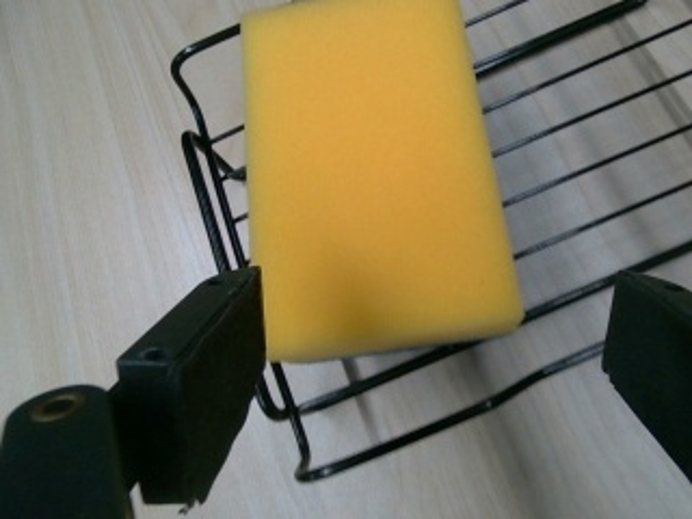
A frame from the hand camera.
Looking at this photo, is the sponge at column 375, row 171 or the spot at pixel column 664, row 271 farther from where the picture was taken?
Answer:
spot at pixel column 664, row 271
Looking at this photo, is the spot at pixel column 72, row 411 or the spot at pixel column 628, row 260 farther from where the picture was taken?
Answer:
spot at pixel column 628, row 260
Looking at this photo, is the spot at pixel column 342, row 234 or the spot at pixel column 491, row 466 farther from where the picture was taken?
Answer:
spot at pixel column 491, row 466
Looking at this photo, is the spot at pixel column 433, row 236 or the spot at pixel column 9, row 191 farther from where the picture was taken?
Answer:
spot at pixel column 9, row 191
Please determine how far apart the spot at pixel column 664, row 271 and the sponge at column 375, row 171 are. Measure in metres.
Answer:
0.119
